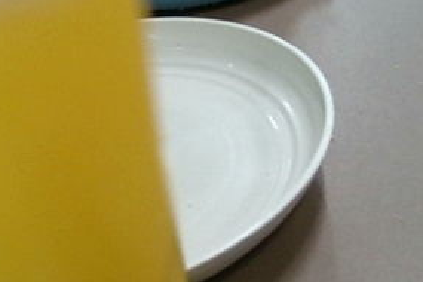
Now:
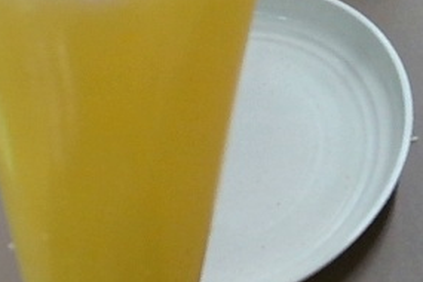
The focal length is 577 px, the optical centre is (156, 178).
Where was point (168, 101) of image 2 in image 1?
moved
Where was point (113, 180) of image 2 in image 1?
moved
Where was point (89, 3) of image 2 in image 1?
moved
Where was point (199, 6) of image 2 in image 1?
moved
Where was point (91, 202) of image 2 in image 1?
moved
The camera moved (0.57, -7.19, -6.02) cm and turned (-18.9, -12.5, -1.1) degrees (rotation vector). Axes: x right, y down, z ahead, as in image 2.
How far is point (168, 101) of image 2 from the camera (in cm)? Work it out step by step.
Match in image 1: it moved, so can't triangulate
Depth by eye ≈ 7.0 cm
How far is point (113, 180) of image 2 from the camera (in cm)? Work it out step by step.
Match in image 1: it moved, so can't triangulate
Depth by eye ≈ 7.4 cm
